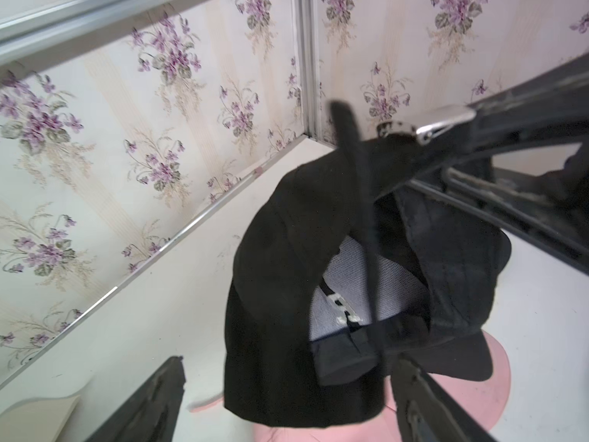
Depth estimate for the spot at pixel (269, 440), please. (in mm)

289 millimeters

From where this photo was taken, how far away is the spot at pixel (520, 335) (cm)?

39.5 centimeters

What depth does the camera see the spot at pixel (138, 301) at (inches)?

19.6 inches

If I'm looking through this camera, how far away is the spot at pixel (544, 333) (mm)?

394 millimeters

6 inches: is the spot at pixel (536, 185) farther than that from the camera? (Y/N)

N

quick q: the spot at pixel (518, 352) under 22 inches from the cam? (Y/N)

Y

